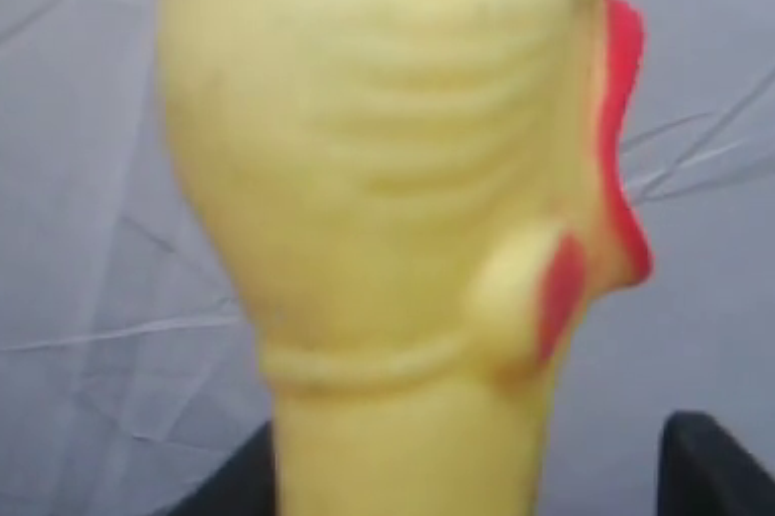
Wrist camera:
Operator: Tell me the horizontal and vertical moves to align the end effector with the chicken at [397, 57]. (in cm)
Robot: Left: 0.9 cm, up: 5.6 cm.
